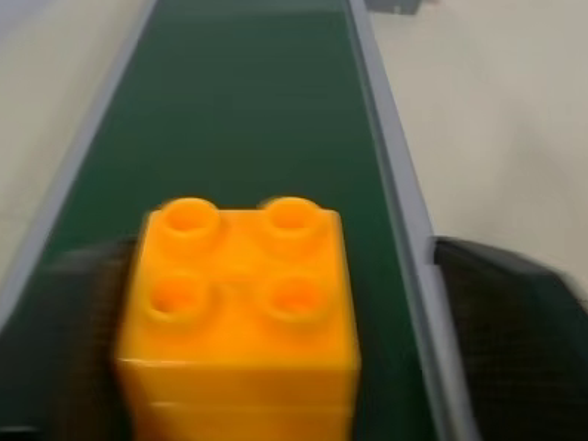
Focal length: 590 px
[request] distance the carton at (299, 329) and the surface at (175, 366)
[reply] can't see any carton
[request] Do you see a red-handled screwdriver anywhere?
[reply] no
[request] Quick check: how far is the surface at (488, 267) from the surface at (22, 46)?
[reply] approx. 406 millimetres
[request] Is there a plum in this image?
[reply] no
